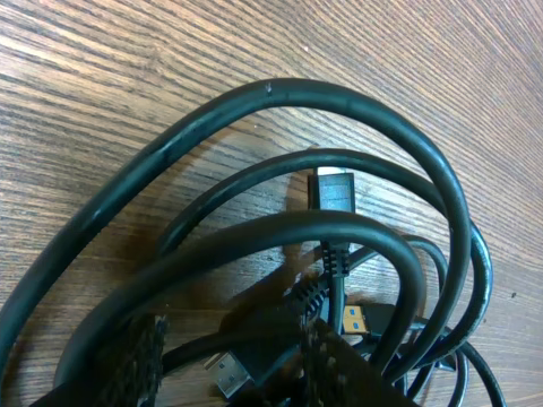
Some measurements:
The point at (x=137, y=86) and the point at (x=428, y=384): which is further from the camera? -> The point at (x=428, y=384).
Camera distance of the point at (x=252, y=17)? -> ~11.2 cm.
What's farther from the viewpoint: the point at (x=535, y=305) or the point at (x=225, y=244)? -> The point at (x=535, y=305).
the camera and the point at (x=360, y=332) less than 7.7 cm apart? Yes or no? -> No.
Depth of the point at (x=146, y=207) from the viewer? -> ~10.4 cm.
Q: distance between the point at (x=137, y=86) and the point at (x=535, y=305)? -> ~37.2 cm.
